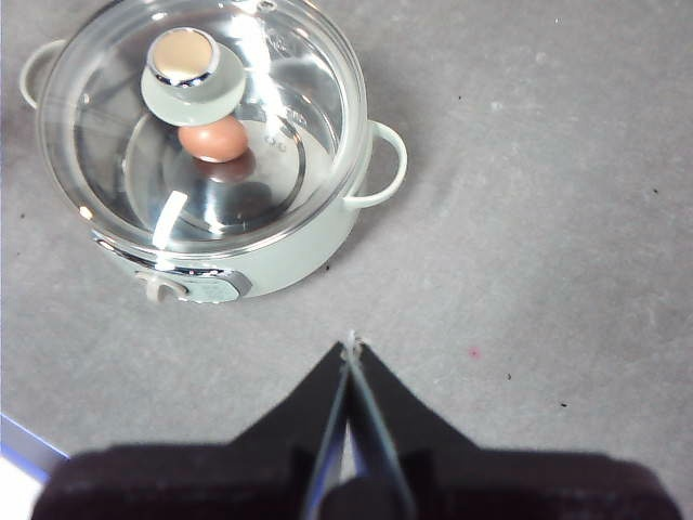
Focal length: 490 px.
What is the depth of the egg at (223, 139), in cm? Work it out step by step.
Physical size ≈ 5.4 cm
Edge pixels: (184, 149), (246, 134)
Apparent size = sqrt((246 - 184)^2 + (149 - 134)^2) = 64 px
Distance = focal length * physical size / apparent size = 490 * 5.4 / 64 = 41.3 cm
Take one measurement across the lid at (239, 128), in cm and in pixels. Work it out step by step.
Physical size ≈ 23.4 cm
Edge pixels: (39, 128), (365, 128)
Apparent size = 365 - 39 = 326 px
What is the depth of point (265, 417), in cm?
8.8
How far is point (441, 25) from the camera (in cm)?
55.1
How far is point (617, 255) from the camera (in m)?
0.482
